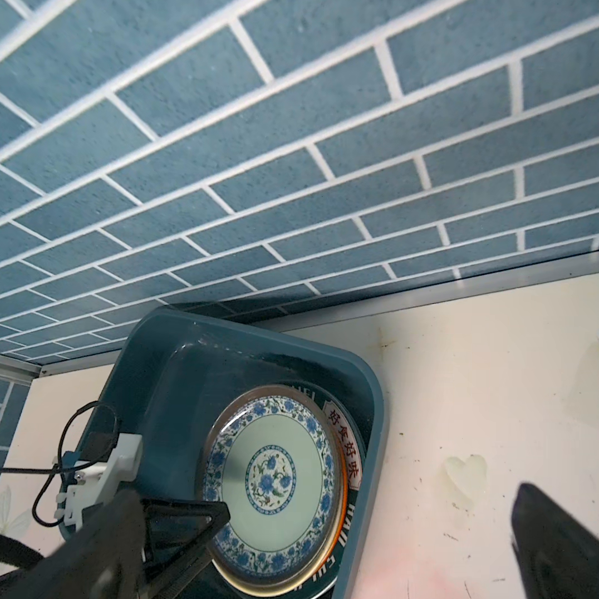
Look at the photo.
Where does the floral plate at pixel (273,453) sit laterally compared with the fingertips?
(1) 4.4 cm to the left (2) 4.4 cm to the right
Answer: 1
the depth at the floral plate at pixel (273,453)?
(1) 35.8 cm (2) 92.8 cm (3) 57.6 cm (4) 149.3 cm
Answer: 1
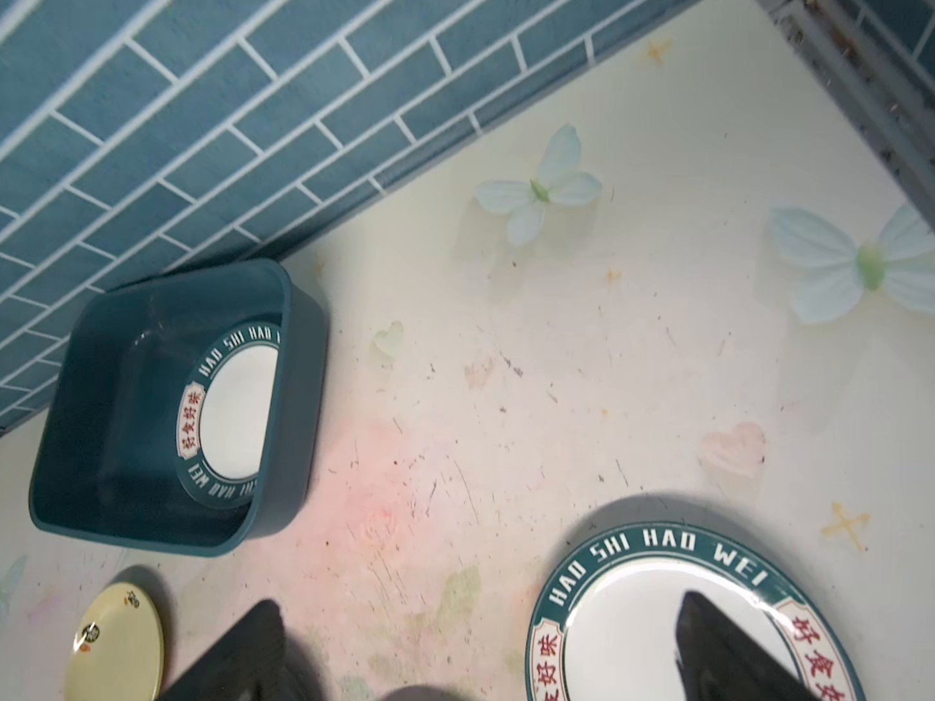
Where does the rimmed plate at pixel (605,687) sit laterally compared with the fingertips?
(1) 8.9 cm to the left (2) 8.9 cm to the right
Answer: 2
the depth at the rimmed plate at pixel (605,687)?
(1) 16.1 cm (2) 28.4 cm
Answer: 2
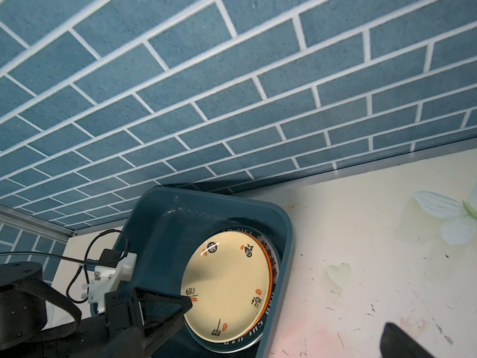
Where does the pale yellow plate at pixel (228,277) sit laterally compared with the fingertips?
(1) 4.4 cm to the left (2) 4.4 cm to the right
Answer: 1
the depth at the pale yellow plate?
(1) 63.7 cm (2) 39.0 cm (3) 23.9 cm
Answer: 2
